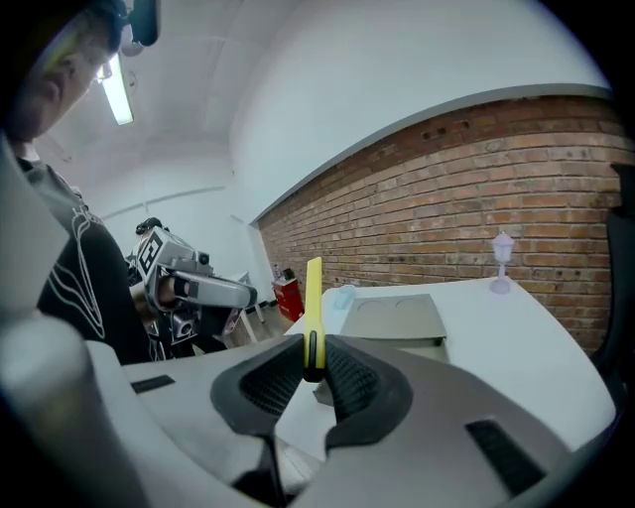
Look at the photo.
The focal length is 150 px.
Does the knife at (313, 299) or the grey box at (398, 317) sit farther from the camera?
the grey box

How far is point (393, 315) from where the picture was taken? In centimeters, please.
roughly 33.8 centimeters

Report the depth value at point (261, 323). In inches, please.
roughly 73.2 inches

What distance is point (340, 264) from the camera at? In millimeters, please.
roughly 1128 millimeters

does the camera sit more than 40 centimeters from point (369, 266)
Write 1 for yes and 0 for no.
1

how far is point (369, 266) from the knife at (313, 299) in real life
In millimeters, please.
roughly 885 millimeters

